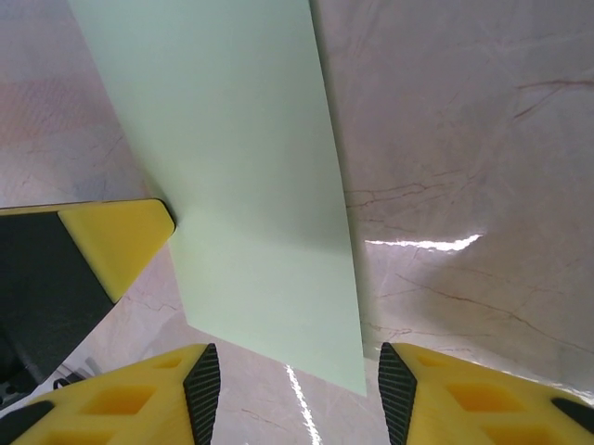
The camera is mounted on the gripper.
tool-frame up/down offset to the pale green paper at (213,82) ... Up 6.2 centimetres.
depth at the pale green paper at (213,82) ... 10.7 centimetres.
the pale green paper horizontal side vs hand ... Left.
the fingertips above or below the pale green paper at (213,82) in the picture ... Below.
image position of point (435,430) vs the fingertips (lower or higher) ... Lower.
